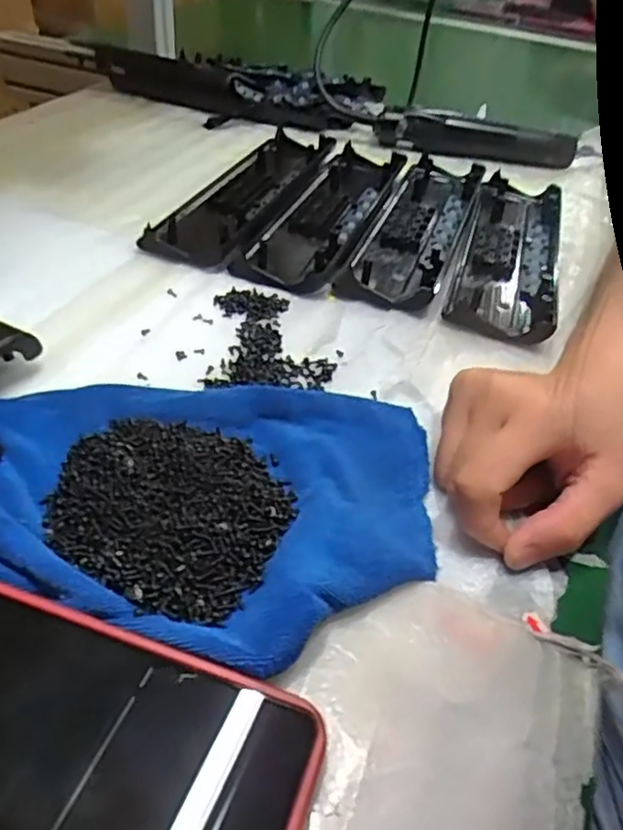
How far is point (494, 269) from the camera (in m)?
0.478
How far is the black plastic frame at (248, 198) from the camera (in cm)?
53.4
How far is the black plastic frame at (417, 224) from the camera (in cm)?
51.2
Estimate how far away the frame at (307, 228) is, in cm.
51.6
